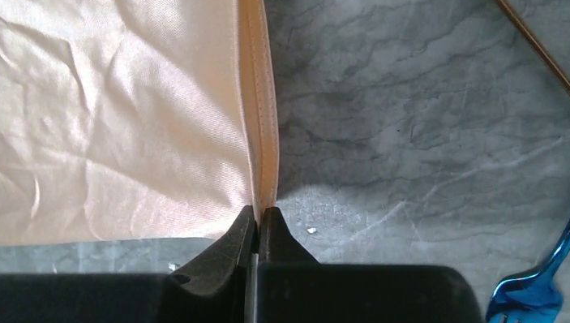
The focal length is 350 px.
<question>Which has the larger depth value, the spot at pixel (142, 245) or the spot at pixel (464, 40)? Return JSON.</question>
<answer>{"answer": "spot at pixel (142, 245)"}</answer>
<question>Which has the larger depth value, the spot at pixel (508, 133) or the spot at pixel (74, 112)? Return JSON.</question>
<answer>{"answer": "spot at pixel (74, 112)"}</answer>
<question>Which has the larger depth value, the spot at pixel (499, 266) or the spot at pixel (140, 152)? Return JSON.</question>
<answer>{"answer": "spot at pixel (140, 152)"}</answer>
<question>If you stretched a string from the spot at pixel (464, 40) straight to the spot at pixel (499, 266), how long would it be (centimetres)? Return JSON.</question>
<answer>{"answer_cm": 9.4}</answer>
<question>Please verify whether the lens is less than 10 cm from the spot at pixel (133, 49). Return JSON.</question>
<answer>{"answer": false}</answer>
